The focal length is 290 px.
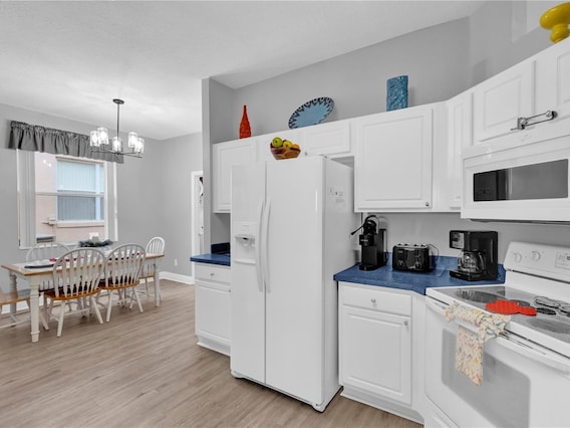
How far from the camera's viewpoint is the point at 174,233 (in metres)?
5.84

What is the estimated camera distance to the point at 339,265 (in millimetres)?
2143

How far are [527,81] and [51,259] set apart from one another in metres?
4.91

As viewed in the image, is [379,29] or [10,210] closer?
[379,29]

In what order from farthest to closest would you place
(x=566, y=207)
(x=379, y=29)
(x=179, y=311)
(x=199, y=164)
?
(x=199, y=164) > (x=179, y=311) > (x=379, y=29) > (x=566, y=207)

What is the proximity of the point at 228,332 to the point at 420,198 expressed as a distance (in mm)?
2023

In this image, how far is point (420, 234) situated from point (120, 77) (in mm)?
3482

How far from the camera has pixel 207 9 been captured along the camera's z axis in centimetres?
218

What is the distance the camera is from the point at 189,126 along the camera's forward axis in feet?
16.8

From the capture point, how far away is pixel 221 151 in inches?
126

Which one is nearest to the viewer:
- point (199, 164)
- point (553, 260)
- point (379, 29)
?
point (553, 260)

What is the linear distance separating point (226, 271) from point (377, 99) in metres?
2.05

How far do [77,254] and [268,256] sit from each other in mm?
2629

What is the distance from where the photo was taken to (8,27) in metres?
2.42

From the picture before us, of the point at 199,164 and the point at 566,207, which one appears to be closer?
the point at 566,207

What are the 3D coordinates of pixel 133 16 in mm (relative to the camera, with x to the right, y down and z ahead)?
(-1139, -1493, 2270)

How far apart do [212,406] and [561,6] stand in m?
3.09

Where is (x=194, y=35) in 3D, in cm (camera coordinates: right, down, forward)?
(-76, -150, 251)

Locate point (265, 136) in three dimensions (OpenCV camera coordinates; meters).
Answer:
(-0.19, -0.76, 2.88)

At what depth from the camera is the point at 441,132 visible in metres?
1.99

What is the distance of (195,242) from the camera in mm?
5569

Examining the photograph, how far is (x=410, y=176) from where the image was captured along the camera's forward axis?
210cm

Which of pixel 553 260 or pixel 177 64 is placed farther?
pixel 177 64
